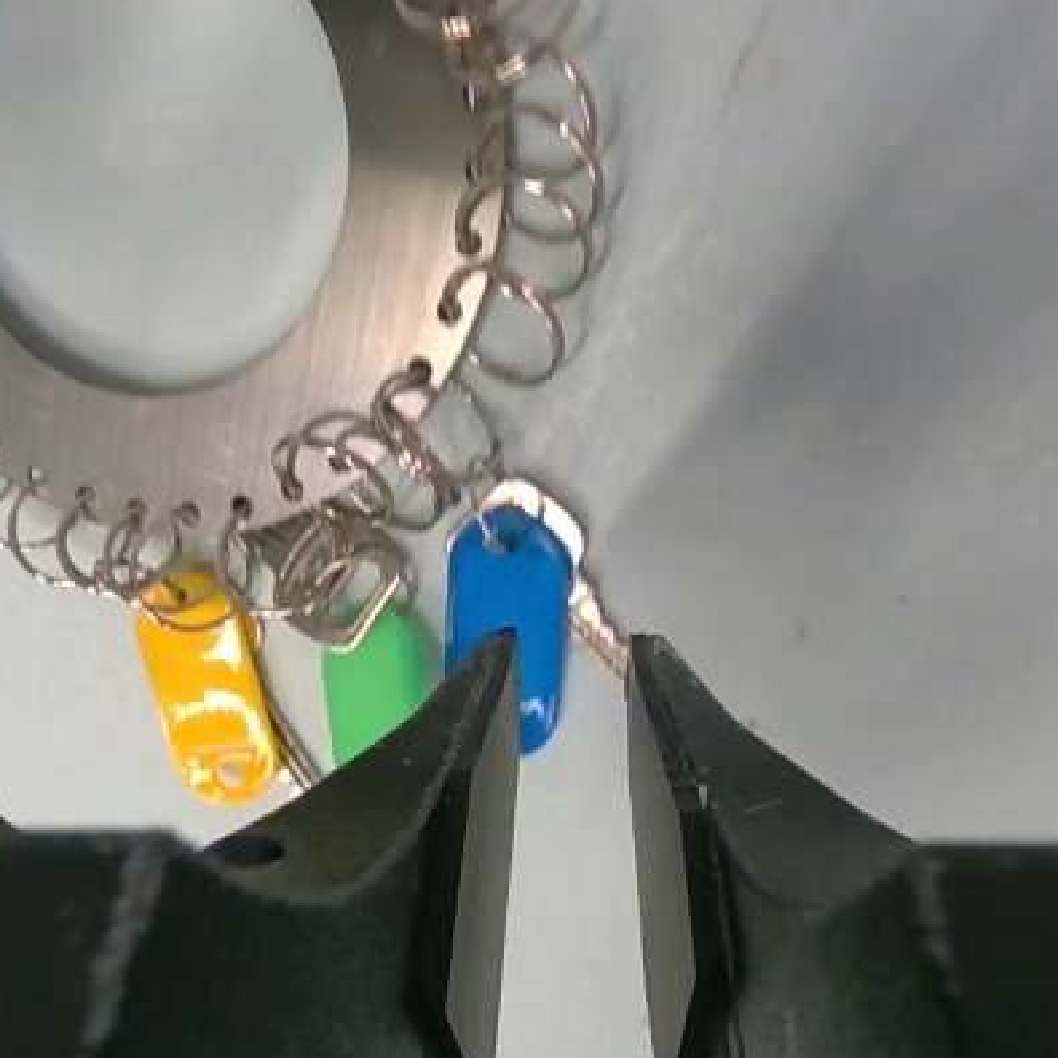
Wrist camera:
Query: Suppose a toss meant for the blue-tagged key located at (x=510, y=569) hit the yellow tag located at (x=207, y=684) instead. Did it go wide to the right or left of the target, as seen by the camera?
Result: left
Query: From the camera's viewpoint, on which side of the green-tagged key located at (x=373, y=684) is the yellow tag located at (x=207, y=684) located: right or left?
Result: left
